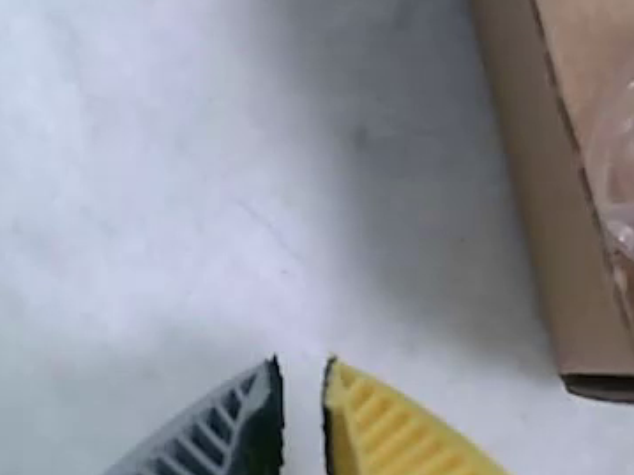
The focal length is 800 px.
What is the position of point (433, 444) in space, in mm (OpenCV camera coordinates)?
(17, 30, 114)

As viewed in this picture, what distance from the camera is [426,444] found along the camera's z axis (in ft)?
0.38

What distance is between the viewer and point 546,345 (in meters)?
0.15

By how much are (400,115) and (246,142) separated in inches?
1.26

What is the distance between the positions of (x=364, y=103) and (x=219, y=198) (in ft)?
0.12

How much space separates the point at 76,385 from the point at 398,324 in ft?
0.21

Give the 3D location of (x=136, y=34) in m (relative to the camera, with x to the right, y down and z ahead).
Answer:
(-0.038, -0.043, 0.170)

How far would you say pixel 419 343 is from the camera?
0.508 ft

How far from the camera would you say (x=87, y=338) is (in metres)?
0.16

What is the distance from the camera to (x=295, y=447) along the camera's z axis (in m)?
0.15

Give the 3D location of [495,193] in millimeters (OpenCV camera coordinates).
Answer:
(36, -9, 160)

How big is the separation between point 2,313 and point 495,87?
0.11 metres

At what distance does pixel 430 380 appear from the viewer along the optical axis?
153mm

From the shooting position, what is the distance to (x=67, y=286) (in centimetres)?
16.1

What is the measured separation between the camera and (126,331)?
159mm

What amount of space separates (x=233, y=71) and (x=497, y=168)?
0.06 m

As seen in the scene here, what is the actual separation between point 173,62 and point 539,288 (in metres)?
0.09

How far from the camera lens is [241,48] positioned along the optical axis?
0.550 ft
